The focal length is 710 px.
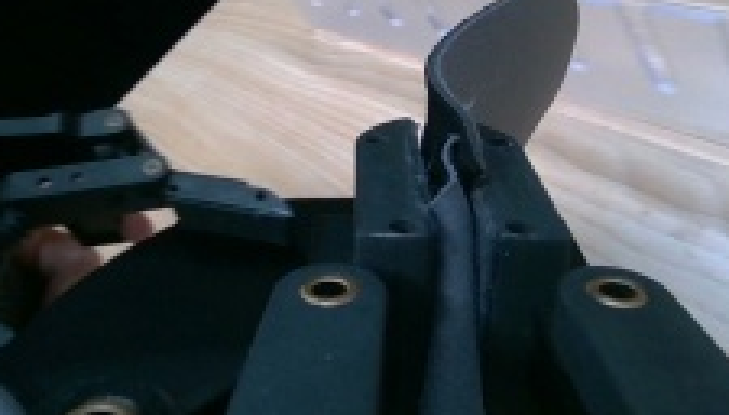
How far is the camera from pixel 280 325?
6.8 centimetres

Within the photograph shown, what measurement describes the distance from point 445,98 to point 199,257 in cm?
9.8

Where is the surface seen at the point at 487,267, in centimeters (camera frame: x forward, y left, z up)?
(8.1, -1.4, -0.7)

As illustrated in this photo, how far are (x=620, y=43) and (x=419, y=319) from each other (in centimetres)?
19.2

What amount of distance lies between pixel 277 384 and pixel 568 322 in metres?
0.03

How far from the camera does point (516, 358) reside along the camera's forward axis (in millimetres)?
82

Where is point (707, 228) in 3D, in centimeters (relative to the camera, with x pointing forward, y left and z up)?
(23.9, -11.7, -0.7)

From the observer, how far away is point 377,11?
0.36m

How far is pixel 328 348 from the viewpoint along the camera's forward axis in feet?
0.21

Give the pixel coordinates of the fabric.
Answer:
(520,63)

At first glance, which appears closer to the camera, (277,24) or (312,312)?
(312,312)

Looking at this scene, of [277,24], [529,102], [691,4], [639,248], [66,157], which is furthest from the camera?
[277,24]

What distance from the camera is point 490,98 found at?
0.482ft

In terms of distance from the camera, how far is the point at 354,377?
62 mm

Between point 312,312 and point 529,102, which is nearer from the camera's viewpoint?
point 312,312

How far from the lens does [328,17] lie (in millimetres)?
422

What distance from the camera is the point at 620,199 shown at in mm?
263
